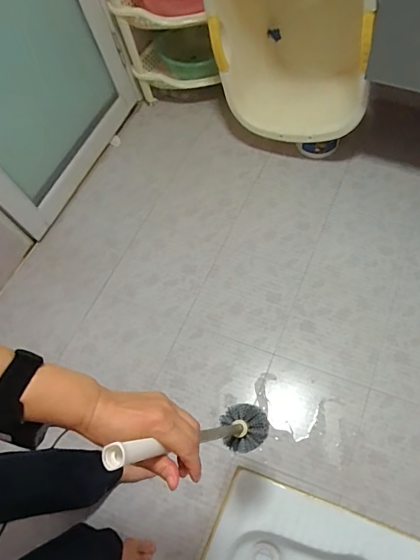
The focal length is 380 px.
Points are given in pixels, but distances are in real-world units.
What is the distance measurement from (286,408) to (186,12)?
4.074 feet

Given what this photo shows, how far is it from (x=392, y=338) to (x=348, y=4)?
42.77 inches

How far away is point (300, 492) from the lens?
93.3 cm

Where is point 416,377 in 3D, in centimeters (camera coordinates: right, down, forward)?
(60.6, 28.6, 99.9)

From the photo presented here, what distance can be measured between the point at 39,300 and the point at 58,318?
0.088 m

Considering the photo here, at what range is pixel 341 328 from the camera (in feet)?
3.622

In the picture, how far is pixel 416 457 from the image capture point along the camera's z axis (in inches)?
35.51

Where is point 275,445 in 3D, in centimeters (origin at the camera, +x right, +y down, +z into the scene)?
(18.8, 45.7, 99.4)

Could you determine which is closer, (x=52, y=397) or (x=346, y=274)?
(x=52, y=397)

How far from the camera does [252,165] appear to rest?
139.9 cm

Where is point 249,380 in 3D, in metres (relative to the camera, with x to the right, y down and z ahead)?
(0.124, 0.299, 1.085)

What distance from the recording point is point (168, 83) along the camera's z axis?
4.926ft

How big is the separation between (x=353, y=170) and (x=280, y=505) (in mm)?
1103

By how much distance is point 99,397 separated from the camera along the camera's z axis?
38.7 cm

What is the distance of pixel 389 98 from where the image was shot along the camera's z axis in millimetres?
1274

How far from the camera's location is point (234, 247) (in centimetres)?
127.4

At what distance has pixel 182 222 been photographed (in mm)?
1339

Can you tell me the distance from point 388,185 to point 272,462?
39.30 inches

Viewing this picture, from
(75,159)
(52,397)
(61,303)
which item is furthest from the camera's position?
(75,159)

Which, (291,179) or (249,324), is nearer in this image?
(249,324)

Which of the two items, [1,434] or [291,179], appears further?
[291,179]

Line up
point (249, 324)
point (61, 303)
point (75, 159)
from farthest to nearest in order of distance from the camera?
point (75, 159) → point (61, 303) → point (249, 324)

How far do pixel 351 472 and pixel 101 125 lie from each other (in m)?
1.364
